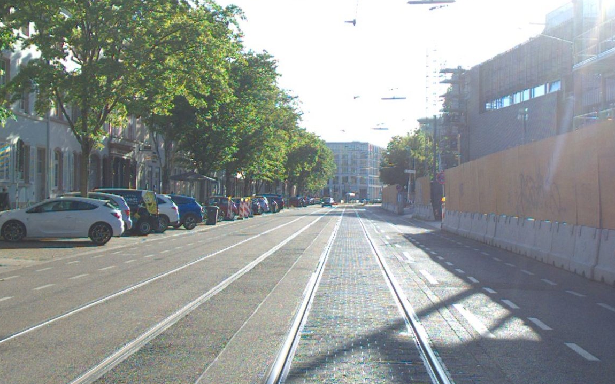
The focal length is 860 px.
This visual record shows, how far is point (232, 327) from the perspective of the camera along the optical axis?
33.3 feet

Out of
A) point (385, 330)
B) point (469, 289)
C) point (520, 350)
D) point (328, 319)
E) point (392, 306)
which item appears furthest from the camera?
point (469, 289)

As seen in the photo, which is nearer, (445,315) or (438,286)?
(445,315)

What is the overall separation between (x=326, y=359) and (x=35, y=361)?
270 cm

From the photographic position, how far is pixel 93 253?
988 inches

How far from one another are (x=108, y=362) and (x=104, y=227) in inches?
840

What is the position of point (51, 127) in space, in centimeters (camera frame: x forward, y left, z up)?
(4120, 1204, 291)

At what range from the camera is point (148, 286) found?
48.6 feet

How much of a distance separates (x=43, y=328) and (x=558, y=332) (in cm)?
600

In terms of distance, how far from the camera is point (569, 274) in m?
17.9

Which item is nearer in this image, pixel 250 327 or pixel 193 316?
pixel 250 327

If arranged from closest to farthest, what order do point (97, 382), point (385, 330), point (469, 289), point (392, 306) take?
point (97, 382), point (385, 330), point (392, 306), point (469, 289)

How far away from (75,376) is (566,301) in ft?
27.3

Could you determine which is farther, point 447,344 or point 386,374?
point 447,344

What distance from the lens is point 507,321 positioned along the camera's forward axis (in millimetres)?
10947

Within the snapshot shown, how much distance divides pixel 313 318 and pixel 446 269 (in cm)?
807

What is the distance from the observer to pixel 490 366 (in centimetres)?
795

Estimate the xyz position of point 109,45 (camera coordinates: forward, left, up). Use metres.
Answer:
(29.25, 6.61, 4.70)

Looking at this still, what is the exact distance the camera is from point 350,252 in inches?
931

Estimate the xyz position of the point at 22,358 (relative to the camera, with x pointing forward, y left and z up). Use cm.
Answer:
(829, 269, -150)

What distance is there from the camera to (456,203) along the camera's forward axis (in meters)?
41.0

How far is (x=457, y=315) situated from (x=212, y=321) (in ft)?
10.5

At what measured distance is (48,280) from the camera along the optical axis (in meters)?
16.8
